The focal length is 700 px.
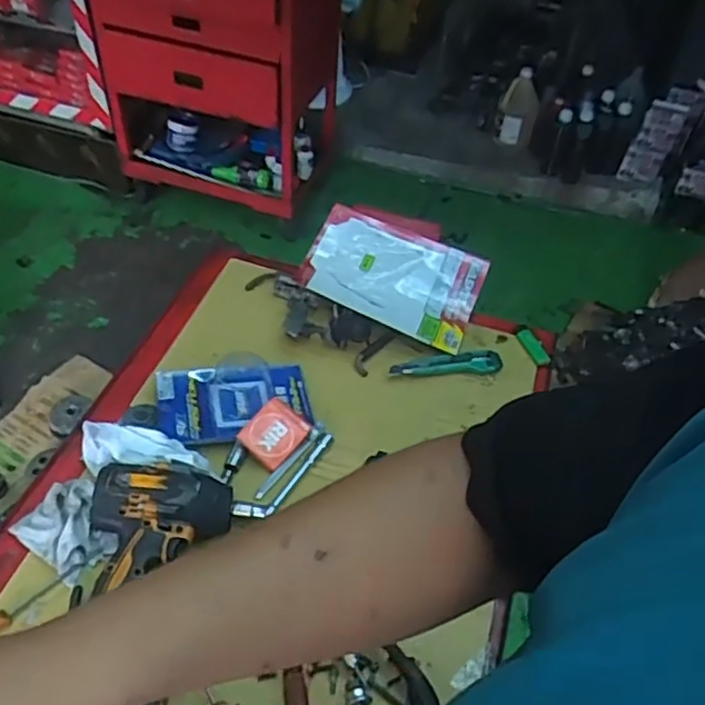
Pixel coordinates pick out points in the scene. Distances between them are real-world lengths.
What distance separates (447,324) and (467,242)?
1.453 metres

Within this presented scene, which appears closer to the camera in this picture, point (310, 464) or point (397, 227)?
point (310, 464)

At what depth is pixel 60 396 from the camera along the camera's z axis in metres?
1.802

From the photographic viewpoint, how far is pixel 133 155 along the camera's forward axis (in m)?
2.310

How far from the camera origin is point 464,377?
1041 mm

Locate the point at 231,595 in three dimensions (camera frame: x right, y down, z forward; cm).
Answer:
(-5.6, 11.4, 32.8)

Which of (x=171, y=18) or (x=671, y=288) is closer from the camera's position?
(x=171, y=18)

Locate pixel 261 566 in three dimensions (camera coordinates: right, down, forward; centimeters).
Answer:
(-4.4, 10.4, 34.1)

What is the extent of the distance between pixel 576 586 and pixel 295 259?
207.5 cm

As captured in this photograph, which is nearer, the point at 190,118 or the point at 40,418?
the point at 40,418

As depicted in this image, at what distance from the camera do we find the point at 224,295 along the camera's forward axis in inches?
43.25

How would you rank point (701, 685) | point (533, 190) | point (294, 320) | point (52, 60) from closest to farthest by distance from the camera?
1. point (701, 685)
2. point (294, 320)
3. point (52, 60)
4. point (533, 190)

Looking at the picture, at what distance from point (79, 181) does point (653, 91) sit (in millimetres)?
2079

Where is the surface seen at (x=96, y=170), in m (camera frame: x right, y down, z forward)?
(-0.872, -0.619, 2.389)

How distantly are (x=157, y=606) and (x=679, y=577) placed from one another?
0.721 feet

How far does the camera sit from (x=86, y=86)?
2.154 meters

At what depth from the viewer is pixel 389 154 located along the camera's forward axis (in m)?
2.670

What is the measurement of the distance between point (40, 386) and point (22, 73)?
1.098m

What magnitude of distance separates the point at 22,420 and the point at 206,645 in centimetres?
163.3

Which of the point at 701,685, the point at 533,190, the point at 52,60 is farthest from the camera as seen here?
the point at 533,190

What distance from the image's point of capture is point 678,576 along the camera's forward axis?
9.35 inches

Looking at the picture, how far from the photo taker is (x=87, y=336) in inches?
77.87

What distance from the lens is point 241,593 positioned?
329 millimetres
